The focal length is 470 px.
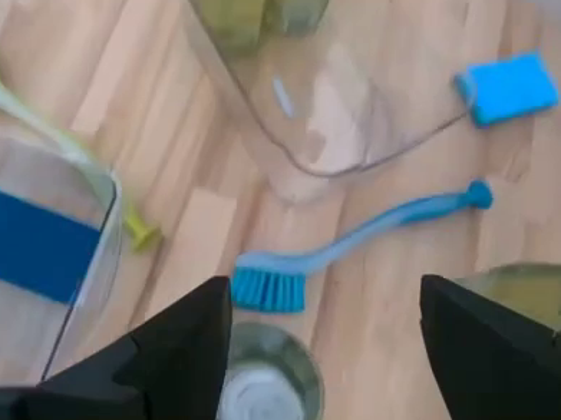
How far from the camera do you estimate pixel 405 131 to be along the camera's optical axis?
0.468 metres

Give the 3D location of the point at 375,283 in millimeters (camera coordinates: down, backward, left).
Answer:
(66, -414, -85)

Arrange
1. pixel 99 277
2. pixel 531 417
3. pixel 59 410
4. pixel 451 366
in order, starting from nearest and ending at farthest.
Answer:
1. pixel 59 410
2. pixel 531 417
3. pixel 451 366
4. pixel 99 277

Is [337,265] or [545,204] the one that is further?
[545,204]

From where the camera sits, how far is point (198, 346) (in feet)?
0.258

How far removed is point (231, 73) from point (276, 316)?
0.234 metres

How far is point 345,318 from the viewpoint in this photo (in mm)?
400

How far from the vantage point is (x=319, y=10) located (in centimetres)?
46.0

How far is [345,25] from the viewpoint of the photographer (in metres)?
0.495

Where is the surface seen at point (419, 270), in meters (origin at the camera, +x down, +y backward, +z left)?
(0.056, -0.425, -0.128)

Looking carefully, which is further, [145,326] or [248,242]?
[248,242]

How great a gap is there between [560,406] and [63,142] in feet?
1.321

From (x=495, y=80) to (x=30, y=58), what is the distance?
1.504 ft

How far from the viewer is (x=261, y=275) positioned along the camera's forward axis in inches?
14.57

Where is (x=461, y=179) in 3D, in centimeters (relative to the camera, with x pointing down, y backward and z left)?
(-3.0, -46.1, -18.0)

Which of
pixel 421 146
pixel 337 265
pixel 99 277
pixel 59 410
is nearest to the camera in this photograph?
pixel 59 410

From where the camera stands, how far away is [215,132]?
1.423ft

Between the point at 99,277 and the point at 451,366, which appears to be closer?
the point at 451,366

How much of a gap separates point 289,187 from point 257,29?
0.147m

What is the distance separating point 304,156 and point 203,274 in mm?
145

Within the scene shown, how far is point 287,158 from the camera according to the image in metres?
0.437

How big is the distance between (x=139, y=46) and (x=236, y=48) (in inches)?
3.64

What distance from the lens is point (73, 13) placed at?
1.465 ft
